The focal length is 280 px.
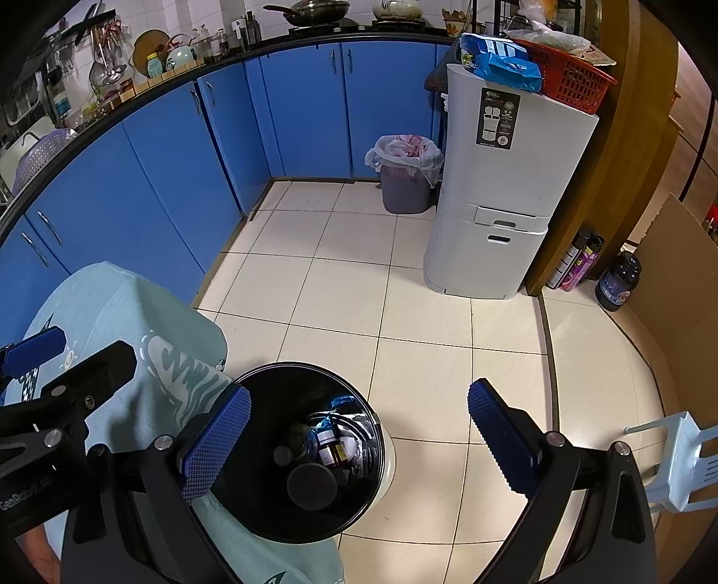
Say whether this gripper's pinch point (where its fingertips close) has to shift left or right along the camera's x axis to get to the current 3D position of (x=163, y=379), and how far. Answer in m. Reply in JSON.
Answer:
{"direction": "left", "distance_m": 0.173}

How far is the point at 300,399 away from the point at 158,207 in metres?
0.755

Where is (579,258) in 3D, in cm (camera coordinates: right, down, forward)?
(77.0, -15.8, 72.5)

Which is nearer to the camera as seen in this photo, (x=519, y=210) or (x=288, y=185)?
(x=519, y=210)

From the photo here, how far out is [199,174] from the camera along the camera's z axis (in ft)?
2.697

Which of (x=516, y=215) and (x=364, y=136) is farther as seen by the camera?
(x=364, y=136)

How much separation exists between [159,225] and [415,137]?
107.6 centimetres

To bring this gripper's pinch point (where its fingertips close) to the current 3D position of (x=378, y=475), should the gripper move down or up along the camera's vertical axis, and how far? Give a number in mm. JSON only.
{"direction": "down", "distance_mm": 145}

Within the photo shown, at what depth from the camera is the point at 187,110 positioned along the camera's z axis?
64.1cm

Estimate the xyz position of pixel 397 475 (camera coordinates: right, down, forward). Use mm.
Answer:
(102, 452, 618)

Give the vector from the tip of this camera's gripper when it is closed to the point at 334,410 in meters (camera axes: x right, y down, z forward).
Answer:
(-0.046, 0.155, 0.341)

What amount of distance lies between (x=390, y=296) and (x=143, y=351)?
2.676 feet

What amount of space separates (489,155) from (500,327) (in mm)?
571

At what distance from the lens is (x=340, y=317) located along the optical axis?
2.964ft

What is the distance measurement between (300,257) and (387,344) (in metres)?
0.500

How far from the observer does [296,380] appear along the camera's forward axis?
365mm

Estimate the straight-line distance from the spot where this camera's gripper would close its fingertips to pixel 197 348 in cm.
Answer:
31.9

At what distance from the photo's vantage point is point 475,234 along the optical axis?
2.292 ft

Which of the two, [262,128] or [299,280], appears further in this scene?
[262,128]

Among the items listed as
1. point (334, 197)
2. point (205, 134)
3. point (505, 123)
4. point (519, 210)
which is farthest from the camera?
point (334, 197)

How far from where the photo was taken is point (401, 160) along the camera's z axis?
944 mm

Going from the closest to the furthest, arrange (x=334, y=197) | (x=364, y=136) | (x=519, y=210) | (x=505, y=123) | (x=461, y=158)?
(x=505, y=123), (x=461, y=158), (x=519, y=210), (x=364, y=136), (x=334, y=197)

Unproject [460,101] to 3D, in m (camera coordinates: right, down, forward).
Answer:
(0.211, -0.421, 0.427)

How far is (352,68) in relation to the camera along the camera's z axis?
82.4 centimetres

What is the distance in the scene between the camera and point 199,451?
0.064 m

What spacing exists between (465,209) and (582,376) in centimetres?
68.0

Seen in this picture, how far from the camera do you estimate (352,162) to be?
1.244m
